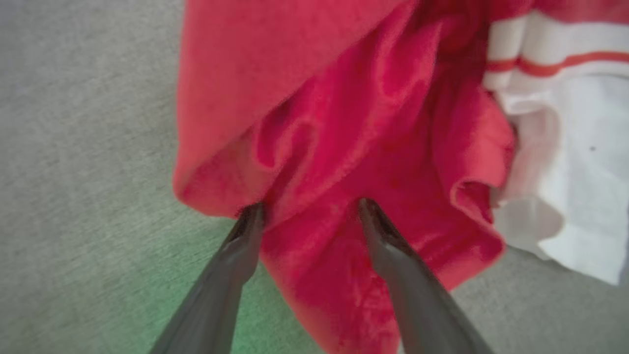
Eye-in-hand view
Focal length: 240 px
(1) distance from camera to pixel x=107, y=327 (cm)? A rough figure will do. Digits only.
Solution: 9
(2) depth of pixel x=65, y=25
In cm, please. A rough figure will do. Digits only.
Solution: 11
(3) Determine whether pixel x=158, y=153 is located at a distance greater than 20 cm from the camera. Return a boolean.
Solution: false
